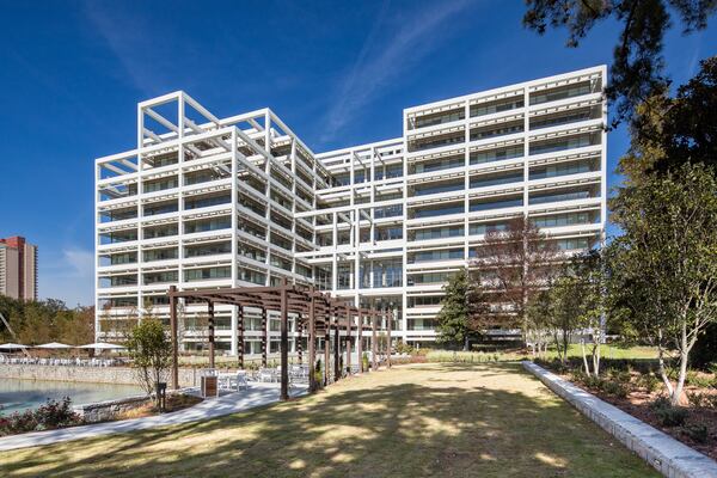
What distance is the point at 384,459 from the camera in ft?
25.7

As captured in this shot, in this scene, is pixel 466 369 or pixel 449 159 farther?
pixel 449 159

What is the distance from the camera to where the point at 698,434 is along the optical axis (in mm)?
7508

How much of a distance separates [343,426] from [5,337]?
72719 millimetres

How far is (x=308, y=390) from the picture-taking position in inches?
712

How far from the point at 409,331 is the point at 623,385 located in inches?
1761

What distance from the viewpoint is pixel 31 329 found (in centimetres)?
5728

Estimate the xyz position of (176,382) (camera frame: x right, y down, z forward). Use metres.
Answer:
(-7.20, 5.69, 17.86)

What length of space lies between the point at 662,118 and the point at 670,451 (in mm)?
11859

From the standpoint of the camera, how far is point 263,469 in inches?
292

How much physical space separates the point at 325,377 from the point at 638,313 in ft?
40.7

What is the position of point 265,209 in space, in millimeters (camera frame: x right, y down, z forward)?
(-12674, -4007, 61875)

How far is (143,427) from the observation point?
11609 millimetres

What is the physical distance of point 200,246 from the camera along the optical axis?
5903 centimetres

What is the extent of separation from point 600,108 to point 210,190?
158 ft

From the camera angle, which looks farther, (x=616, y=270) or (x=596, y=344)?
(x=596, y=344)

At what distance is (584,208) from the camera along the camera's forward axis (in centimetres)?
5378

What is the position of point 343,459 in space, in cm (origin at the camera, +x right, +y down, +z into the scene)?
(-26, 385, 789)

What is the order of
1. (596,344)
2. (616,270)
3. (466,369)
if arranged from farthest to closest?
(466,369), (596,344), (616,270)

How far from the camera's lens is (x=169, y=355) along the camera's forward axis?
15.5 metres

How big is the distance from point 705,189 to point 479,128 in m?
53.4

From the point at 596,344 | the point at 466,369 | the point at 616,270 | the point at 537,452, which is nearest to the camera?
the point at 537,452

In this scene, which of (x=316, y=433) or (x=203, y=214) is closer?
(x=316, y=433)
